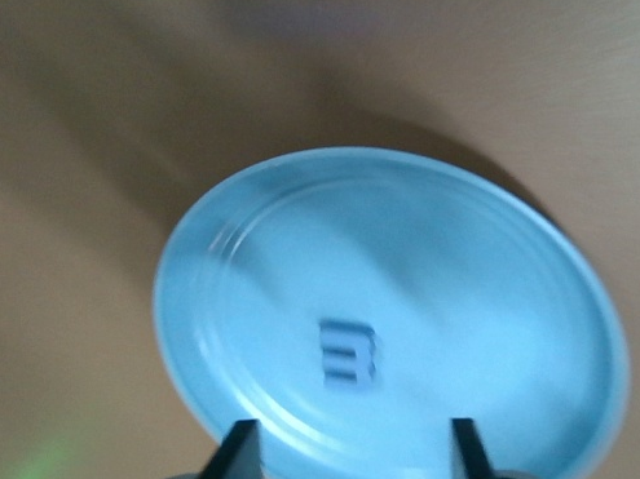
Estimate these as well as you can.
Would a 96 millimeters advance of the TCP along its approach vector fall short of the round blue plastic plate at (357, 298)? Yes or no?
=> No
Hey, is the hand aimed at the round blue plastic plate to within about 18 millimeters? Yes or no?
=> No
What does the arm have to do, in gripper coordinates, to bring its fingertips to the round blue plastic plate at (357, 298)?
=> Left: 2 millimeters, up: 35 millimeters, forward: 56 millimeters
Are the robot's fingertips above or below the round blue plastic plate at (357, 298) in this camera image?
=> Below
